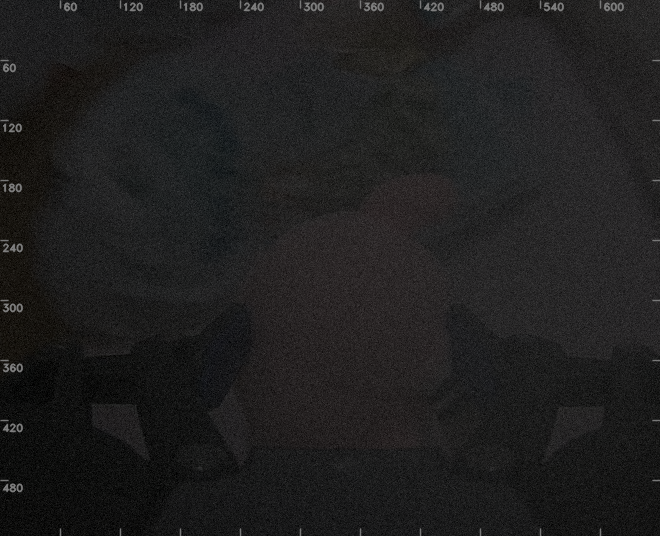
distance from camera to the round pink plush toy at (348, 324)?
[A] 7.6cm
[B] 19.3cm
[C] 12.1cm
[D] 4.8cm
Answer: [C] 12.1cm
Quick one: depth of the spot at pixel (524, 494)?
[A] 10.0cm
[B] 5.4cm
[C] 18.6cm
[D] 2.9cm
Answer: [B] 5.4cm
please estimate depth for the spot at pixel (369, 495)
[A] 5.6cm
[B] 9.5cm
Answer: [A] 5.6cm
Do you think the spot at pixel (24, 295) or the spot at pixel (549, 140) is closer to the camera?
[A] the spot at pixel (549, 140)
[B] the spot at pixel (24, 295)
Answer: [A] the spot at pixel (549, 140)
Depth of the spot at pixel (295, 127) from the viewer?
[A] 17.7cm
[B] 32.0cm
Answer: [B] 32.0cm
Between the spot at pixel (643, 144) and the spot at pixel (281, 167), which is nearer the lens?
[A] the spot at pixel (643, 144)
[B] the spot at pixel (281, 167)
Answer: [A] the spot at pixel (643, 144)
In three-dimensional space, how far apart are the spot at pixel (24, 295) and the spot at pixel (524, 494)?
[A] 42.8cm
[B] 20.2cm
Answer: [A] 42.8cm
